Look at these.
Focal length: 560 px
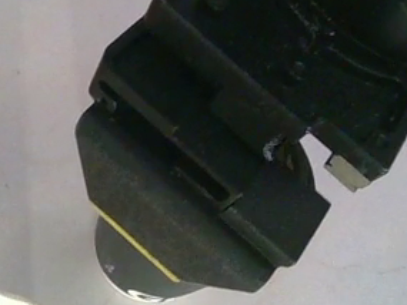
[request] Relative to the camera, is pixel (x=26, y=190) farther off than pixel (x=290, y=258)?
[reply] yes
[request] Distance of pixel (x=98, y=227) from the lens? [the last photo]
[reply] about 30.3 centimetres
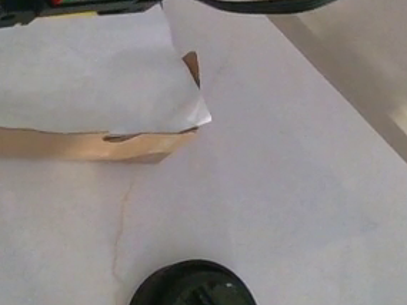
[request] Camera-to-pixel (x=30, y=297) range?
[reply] about 32.0 centimetres
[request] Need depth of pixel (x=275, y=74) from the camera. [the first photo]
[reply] about 11.6 centimetres
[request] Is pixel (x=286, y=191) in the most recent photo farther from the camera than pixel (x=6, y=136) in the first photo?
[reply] yes
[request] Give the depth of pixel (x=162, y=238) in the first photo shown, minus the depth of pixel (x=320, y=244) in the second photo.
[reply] -29.7 centimetres
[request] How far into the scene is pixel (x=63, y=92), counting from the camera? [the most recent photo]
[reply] about 33.6 centimetres
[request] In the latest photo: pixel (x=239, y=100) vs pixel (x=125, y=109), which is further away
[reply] pixel (x=239, y=100)
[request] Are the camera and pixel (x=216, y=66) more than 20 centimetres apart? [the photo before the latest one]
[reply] no
